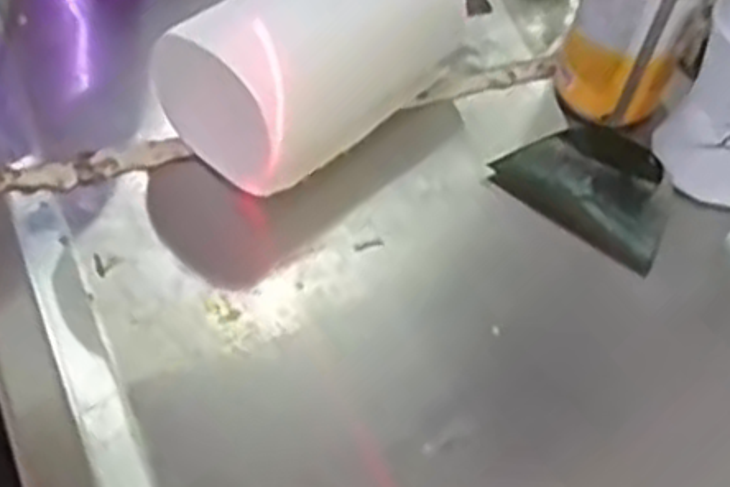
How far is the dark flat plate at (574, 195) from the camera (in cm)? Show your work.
Edge pixels: (489, 163), (653, 264)
Real size ≈ 8.7 cm
Size in pixels = √((653 - 489)² + (264 - 163)²) = 193 px
Focal length ≈ 1120 px
Distance from the camera = focal length × real size / size in pixels = 1120 × 8.7 / 193 = 50.5 cm
